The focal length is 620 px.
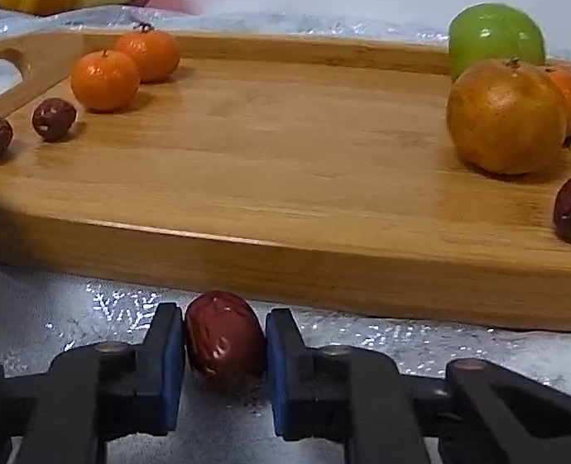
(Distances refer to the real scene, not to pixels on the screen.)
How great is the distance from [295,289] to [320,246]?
0.057 feet

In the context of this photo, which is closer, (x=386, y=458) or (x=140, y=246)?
(x=386, y=458)

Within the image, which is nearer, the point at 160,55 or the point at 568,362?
the point at 568,362

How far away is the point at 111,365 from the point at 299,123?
225mm

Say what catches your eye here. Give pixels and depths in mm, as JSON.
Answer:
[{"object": "wooden tray", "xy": [317, 238], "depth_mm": 179}, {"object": "loose date", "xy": [225, 332], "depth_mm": 140}]

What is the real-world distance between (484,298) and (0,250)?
16.1cm

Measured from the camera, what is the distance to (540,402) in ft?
0.271

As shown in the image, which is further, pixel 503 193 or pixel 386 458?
pixel 503 193

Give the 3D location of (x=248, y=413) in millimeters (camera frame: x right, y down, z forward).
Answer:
(-8, 43, 142)

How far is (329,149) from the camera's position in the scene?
0.278 metres

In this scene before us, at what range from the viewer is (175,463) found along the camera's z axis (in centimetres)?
13.8

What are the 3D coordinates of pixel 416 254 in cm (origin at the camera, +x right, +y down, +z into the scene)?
(3.7, 0.7, 17.2)

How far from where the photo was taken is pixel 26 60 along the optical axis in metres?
0.350

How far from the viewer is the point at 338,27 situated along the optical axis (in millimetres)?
571

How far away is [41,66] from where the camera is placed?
35.8cm

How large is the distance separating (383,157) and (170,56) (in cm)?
15.9

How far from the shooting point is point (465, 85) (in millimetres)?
249

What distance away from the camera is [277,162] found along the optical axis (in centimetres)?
26.5
